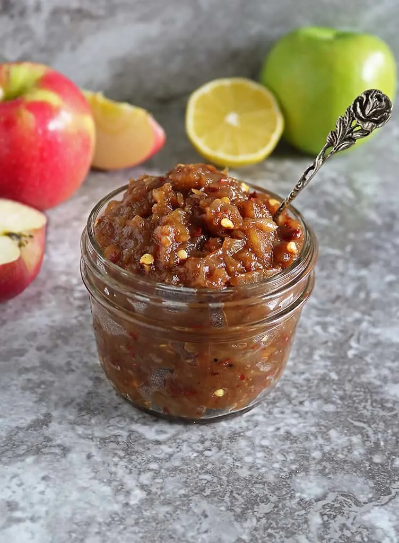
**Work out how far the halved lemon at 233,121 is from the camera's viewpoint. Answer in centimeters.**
55.4 centimeters

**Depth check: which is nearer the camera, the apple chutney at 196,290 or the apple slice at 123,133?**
the apple chutney

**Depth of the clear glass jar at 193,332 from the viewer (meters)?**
0.341 meters

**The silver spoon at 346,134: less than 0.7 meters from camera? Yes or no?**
yes

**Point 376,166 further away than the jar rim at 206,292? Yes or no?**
yes

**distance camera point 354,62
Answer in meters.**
0.540 meters

